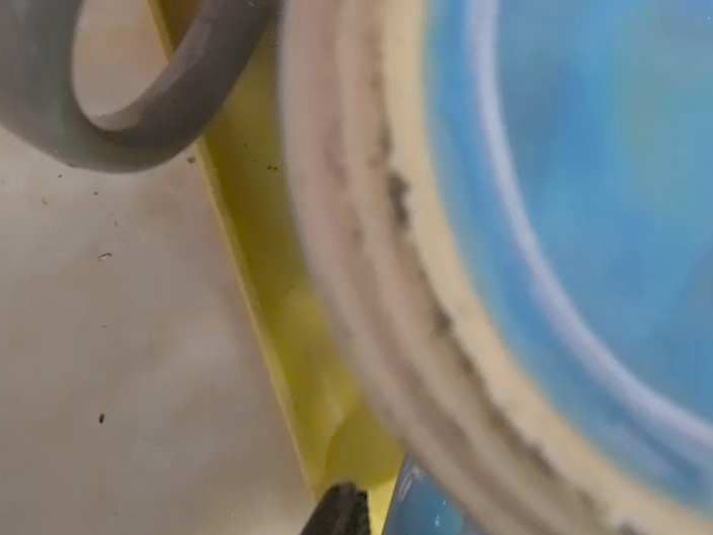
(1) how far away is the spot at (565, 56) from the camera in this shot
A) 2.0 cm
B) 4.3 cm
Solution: B
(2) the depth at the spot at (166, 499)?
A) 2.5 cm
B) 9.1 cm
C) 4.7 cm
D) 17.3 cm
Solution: D
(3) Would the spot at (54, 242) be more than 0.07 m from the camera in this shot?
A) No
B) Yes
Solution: B
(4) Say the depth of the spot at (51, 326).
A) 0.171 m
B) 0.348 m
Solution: A
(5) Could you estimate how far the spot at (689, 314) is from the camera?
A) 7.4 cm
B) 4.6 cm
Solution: B
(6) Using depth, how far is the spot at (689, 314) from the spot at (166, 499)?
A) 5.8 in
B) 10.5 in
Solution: A
